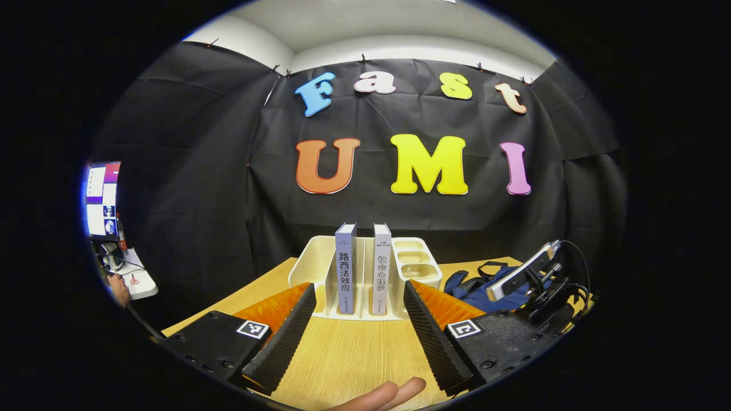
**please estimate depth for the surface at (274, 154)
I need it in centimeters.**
Roughly 78.4 centimeters from the viewpoint.

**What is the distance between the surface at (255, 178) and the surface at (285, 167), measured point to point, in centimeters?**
Straight line: 17.8 centimeters.

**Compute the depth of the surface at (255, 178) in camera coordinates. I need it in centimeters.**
77.8 centimeters from the camera.

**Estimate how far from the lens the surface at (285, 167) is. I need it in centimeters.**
It's about 78.5 centimeters away.

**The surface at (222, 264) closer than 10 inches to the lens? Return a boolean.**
False

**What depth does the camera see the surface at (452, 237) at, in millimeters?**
702 millimeters or so.

